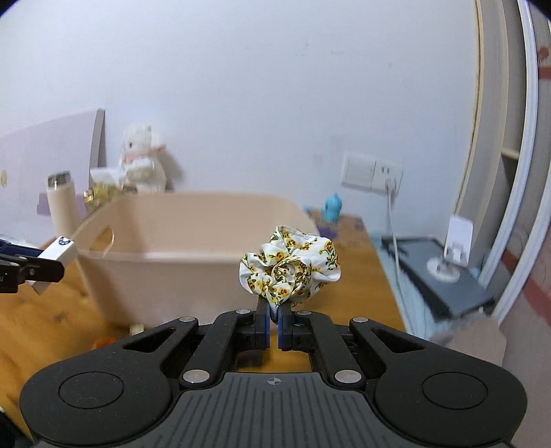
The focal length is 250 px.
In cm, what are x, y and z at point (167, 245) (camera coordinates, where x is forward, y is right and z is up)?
(42.6, -18.7, -0.7)

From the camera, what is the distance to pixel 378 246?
26.41 inches

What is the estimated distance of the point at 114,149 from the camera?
0.710m

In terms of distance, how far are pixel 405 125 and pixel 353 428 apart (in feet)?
2.424

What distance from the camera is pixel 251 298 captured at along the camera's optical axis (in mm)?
261

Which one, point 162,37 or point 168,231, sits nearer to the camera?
point 168,231

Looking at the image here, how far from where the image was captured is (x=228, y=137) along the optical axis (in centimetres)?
66.6

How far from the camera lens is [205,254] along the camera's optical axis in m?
0.441

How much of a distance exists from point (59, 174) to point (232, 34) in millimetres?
555

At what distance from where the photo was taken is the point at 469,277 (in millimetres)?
522

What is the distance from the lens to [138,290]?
0.236 meters

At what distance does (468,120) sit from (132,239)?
907mm

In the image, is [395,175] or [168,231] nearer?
[168,231]

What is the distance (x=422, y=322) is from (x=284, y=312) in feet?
1.545

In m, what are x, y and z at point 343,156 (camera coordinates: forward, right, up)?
(0.655, 0.191, 0.230)

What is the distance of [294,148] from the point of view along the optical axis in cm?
66.1

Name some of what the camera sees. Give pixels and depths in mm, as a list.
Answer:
- basket (193, 207): 408 mm
- floral scrunchie (289, 265): 133 mm
- white box (59, 257): 163 mm

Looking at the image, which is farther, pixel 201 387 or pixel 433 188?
pixel 433 188
